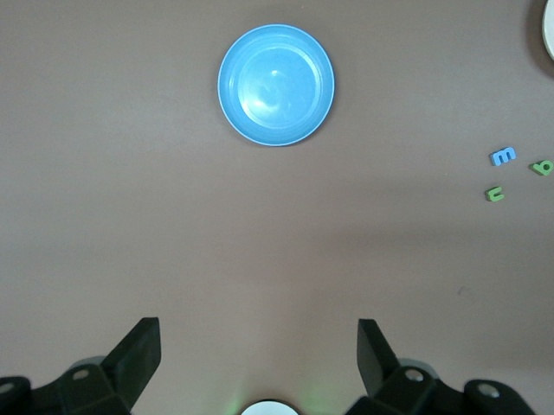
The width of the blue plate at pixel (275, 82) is 198mm.
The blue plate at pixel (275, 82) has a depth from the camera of 587mm.
